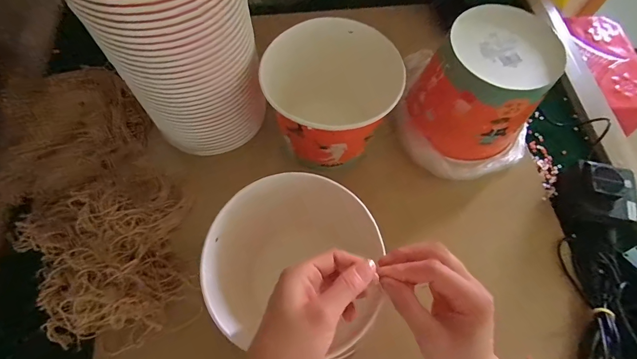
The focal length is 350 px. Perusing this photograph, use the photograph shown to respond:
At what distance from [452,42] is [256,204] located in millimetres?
285

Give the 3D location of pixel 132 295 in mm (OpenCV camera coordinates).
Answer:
(-200, 124, 369)

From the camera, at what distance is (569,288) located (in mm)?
438

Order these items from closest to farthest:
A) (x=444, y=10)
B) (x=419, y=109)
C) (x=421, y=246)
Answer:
(x=421, y=246)
(x=419, y=109)
(x=444, y=10)

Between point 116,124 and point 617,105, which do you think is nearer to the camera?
point 116,124

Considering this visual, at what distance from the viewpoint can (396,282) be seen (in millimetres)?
266

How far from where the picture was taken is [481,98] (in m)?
0.392

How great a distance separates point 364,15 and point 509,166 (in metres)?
0.407

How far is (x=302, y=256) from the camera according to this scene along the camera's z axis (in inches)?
16.79

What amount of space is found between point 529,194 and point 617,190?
0.317ft

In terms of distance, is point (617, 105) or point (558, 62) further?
point (617, 105)

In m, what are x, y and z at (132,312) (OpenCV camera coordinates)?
(-0.199, 0.142, 0.366)

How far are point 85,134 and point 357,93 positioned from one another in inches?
14.69

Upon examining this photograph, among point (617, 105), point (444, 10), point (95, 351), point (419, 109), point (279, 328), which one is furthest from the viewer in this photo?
point (617, 105)

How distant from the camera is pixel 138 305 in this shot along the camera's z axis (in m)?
0.369

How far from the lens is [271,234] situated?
39.5 cm

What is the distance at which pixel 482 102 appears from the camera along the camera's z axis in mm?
396

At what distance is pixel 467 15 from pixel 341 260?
1.075 feet

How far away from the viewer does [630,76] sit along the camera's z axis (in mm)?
798

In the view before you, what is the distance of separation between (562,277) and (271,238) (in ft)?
1.221

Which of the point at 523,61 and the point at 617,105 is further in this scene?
the point at 617,105

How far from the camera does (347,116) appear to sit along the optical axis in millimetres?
492

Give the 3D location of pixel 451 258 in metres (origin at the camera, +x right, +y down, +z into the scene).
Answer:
(0.106, 0.063, 0.275)
